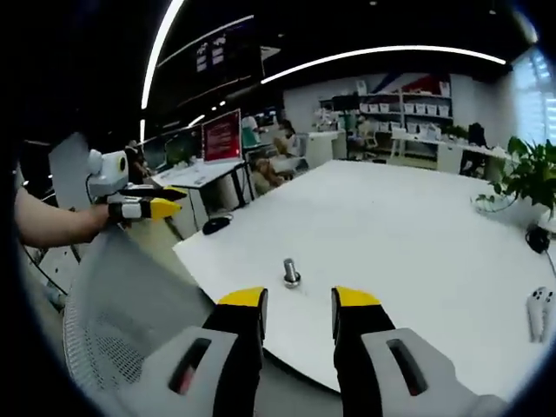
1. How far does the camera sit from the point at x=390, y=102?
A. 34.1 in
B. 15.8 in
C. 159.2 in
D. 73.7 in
C. 159.2 in
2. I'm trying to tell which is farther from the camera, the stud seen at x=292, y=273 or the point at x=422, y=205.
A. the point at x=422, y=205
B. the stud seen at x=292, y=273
A. the point at x=422, y=205
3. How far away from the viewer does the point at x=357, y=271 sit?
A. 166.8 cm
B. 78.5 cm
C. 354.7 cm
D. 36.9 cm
D. 36.9 cm
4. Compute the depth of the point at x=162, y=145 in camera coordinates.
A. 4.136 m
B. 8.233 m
A. 4.136 m
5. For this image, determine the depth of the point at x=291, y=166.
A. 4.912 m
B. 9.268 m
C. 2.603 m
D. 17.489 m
C. 2.603 m
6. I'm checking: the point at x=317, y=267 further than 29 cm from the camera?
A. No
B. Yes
B. Yes
